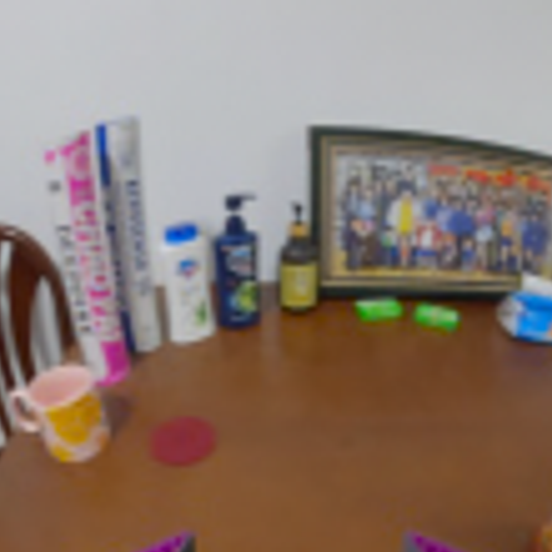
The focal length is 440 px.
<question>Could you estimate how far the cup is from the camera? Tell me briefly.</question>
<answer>That's 468 mm.</answer>
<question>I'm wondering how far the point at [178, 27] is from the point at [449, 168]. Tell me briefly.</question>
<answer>Approximately 623 mm.</answer>
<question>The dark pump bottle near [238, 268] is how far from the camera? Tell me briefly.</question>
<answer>Roughly 753 mm from the viewpoint.</answer>
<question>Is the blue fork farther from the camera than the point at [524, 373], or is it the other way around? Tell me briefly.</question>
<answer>I can't see the blue fork here.</answer>
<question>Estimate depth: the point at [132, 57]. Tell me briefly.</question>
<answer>Looks like 793 mm.</answer>
